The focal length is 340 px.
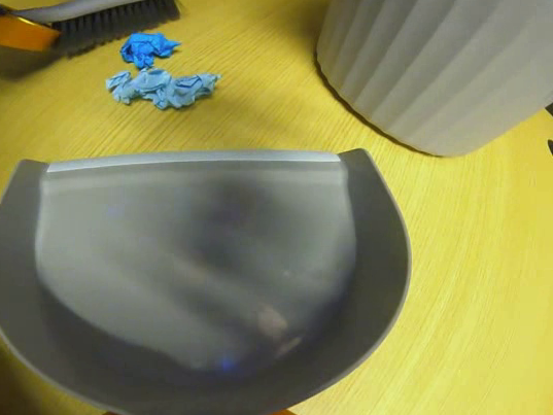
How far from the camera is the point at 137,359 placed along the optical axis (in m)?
0.128

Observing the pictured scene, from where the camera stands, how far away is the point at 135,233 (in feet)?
0.533

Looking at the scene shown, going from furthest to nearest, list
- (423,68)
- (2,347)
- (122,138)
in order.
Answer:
(122,138) > (423,68) > (2,347)

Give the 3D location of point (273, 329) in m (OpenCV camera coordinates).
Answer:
(0.001, 0.066, 0.150)

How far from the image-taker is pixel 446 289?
8.21 inches

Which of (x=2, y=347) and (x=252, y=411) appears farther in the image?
(x=2, y=347)

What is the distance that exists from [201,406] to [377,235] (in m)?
0.123

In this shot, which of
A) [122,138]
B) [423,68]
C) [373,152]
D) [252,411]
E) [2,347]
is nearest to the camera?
[252,411]

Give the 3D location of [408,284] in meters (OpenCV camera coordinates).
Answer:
(0.059, 0.035, 0.132)

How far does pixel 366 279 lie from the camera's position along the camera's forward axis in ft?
0.515

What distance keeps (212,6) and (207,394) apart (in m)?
0.418

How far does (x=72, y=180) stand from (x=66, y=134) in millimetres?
69

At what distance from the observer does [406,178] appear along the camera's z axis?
24.4cm

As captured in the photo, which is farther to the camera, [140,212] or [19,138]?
[19,138]

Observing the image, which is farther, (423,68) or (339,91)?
(339,91)

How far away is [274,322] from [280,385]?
3.9 centimetres

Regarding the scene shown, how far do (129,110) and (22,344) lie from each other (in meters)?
0.201

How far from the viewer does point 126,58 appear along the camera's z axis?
9.65 inches

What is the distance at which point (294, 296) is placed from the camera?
0.160m

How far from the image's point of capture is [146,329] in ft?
0.455

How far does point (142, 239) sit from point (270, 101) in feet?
0.534

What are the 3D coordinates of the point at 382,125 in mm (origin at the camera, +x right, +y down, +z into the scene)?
(87, -75, 248)

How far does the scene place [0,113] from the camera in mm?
202
